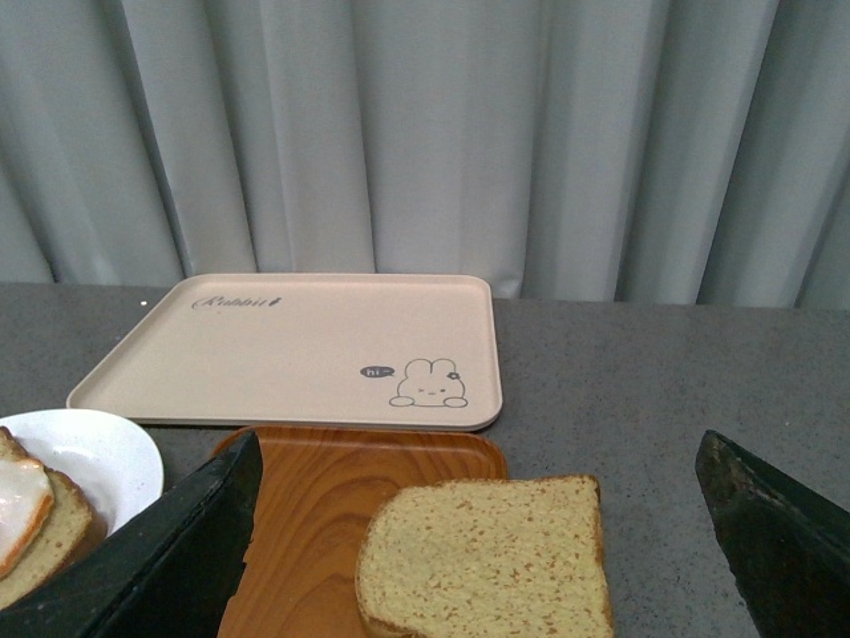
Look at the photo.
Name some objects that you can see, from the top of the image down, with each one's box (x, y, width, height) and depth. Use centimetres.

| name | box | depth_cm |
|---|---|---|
| gray curtain | [0, 0, 850, 308] | 55.3 |
| beige rectangular tray | [66, 274, 436, 157] | 52.5 |
| white plate | [0, 409, 163, 125] | 37.5 |
| brown wooden tray | [218, 425, 289, 213] | 38.0 |
| bread slice | [0, 427, 106, 182] | 32.3 |
| bread slice | [356, 475, 258, 163] | 29.8 |

